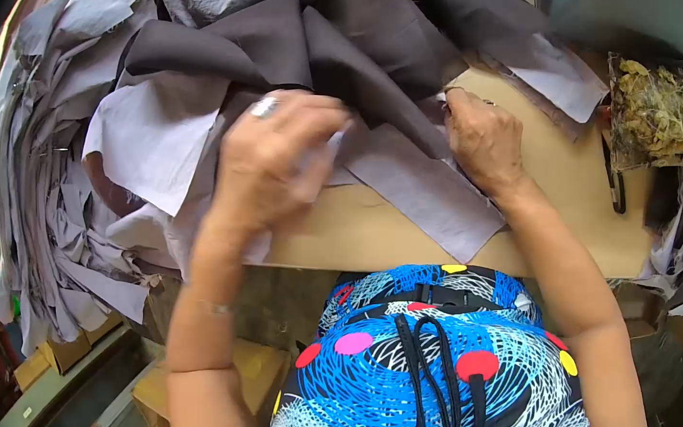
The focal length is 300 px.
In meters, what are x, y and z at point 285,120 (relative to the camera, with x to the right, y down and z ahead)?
(-0.037, -0.060, 0.181)

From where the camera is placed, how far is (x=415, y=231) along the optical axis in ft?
1.035

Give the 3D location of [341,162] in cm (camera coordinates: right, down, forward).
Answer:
(0.0, -5.6, 31.8)

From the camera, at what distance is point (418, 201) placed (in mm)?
311

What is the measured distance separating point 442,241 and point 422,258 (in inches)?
1.16

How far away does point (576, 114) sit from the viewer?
0.213 metres

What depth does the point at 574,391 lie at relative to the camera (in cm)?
12.9

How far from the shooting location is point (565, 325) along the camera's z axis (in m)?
0.213

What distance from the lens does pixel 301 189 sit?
200mm

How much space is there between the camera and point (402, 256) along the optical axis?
1.057 ft

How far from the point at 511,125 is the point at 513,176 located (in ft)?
0.158

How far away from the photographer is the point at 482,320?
204 mm

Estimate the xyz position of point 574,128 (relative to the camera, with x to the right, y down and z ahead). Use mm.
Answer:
(251, -106, 241)

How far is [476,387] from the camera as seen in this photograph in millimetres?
141
